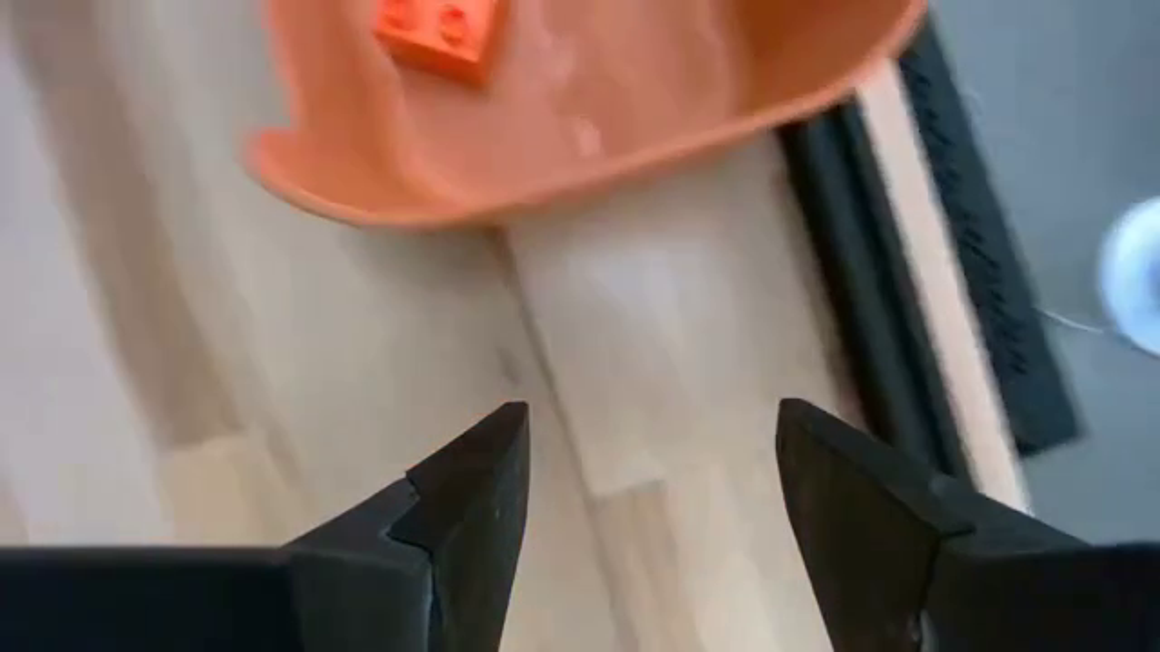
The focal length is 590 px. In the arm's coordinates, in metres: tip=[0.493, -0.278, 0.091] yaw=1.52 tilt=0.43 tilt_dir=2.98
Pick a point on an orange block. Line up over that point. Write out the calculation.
Orange block: at (437, 35)
Spot straight below the gripper: (609, 401)
Gap right in the image ≈ -0.052 m
Gap up in the image ≈ 0.108 m
Image right, in the arm's axes = (cos(yaw), sin(yaw)) = (cos(1.52), sin(1.52)) = (0.051, 0.999)
Image up, in the arm's axes = (-sin(yaw), cos(yaw)) = (-0.999, 0.051)
Move = gap right · image right + gap up · image up = -0.052 · (0.051, 0.999) + 0.108 · (-0.999, 0.051) = (-0.111, -0.046) m
New position = tip + move = (0.493, -0.278) + (-0.111, -0.046) = (0.382, -0.324) m
Distance to move = √((-0.111)² + (-0.046)²) = 0.120 m
Lined up before moving (within 0.02 m)? 0.120 ≥ 0.02, so no
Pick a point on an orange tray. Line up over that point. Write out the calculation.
Orange tray: at (635, 82)
Spot straight below the gripper: (609, 401)
Gap right in the image ≈ 0.008 m
Gap up in the image ≈ 0.105 m
Image right, in the arm's axes = (cos(yaw), sin(yaw)) = (cos(1.52), sin(1.52)) = (0.051, 0.999)
Image up, in the arm's axes = (-sin(yaw), cos(yaw)) = (-0.999, 0.051)
Move = gap right · image right + gap up · image up = 0.008 · (0.051, 0.999) + 0.105 · (-0.999, 0.051) = (-0.104, 0.013) m
New position = tip + move = (0.493, -0.278) + (-0.104, 0.013) = (0.389, -0.265) m
Distance to move = √((-0.104)² + 0.013²) = 0.105 m
Lined up before moving (within 0.02 m)? 0.105 ≥ 0.02, so no
